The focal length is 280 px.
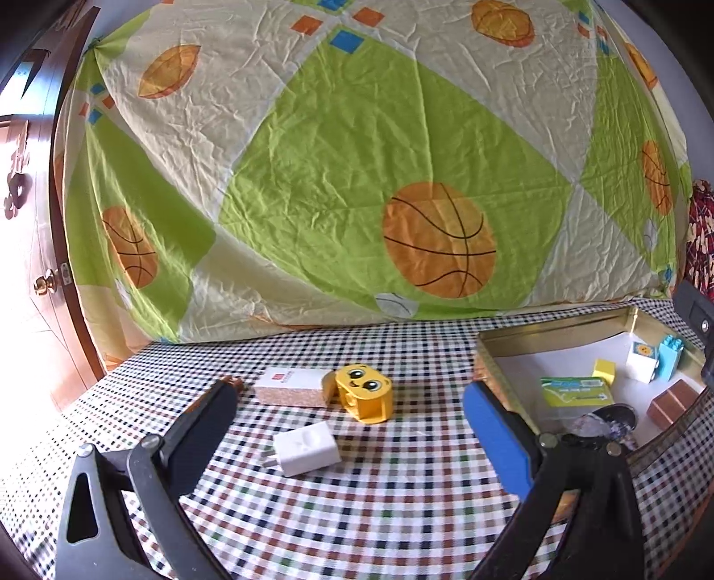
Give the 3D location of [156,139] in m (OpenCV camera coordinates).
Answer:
(-0.313, -0.270, 0.300)

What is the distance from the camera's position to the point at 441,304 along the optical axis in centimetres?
38.4

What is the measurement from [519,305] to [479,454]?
10.79 inches

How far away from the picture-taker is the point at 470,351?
0.322 metres

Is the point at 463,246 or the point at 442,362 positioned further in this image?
the point at 463,246

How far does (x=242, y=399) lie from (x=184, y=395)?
0.307 feet

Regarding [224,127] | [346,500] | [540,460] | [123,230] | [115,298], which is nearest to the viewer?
[540,460]

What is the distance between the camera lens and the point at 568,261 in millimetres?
323

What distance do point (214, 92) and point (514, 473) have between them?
494 millimetres

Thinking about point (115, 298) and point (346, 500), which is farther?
point (115, 298)

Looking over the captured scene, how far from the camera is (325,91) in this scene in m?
0.277

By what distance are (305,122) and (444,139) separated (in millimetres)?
180

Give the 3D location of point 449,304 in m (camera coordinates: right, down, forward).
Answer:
(0.147, -0.002, 0.380)

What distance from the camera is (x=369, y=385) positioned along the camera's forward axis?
0.797 feet

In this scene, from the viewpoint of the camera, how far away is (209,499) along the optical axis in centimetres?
15.6

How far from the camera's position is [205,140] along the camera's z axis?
30.3 centimetres

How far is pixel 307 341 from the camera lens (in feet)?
1.344
